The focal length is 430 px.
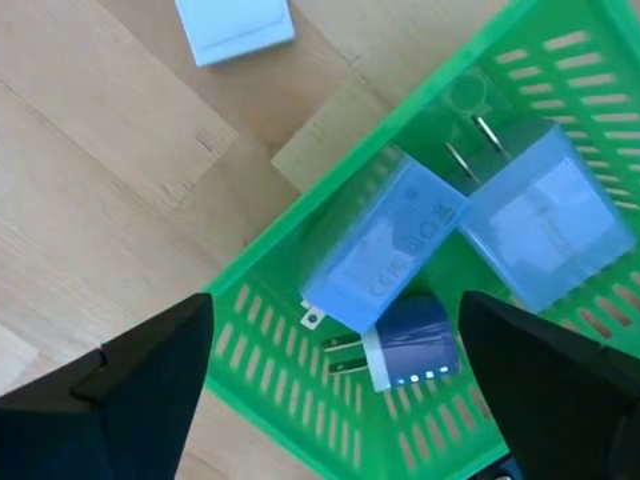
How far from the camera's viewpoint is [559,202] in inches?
5.84

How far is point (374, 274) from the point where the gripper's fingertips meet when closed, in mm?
29

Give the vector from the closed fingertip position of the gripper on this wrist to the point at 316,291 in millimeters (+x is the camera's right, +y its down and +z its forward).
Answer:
(-7, -2, 28)

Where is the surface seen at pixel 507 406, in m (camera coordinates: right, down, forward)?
(0.038, 0.033, 0.089)

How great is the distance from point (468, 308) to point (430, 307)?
0.07m

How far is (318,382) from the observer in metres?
0.18

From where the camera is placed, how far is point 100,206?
17.4cm

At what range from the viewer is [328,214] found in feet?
0.53

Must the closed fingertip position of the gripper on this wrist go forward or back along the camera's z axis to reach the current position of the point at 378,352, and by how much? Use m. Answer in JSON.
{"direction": "forward", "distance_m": 0.052}

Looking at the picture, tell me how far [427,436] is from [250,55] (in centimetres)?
16.1

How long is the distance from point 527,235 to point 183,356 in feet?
0.40

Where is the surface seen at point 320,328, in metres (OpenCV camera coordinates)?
(0.000, 0.038, 0.188)

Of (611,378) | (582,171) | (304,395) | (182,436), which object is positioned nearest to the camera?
(611,378)

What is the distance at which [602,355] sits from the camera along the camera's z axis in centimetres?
7.3

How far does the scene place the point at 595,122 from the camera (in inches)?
5.37

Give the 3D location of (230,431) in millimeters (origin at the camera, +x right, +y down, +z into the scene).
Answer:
(-46, 98, 219)

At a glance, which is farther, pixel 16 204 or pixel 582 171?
pixel 16 204

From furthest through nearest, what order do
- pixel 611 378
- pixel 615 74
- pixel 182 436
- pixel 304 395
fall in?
pixel 304 395 > pixel 615 74 > pixel 182 436 > pixel 611 378

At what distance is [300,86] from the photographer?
0.526ft

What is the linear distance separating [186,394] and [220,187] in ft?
0.33

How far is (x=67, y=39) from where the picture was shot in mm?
152

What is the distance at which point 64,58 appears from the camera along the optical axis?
0.15m

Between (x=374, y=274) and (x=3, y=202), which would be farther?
(x=3, y=202)

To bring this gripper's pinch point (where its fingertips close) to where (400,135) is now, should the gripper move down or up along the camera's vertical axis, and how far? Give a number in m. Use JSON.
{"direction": "up", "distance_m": 0.057}

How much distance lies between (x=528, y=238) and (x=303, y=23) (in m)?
0.11

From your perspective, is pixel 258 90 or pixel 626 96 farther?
pixel 258 90

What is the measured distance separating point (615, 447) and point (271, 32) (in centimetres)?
13.6
